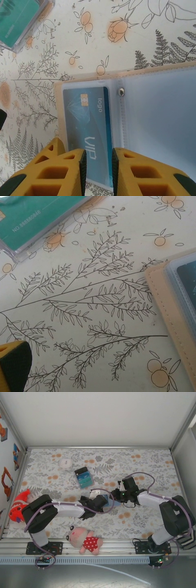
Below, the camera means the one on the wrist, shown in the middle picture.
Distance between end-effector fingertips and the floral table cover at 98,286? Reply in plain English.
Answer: The gap between the jaw tips and the floral table cover at 98,286 is about 2.2 inches.
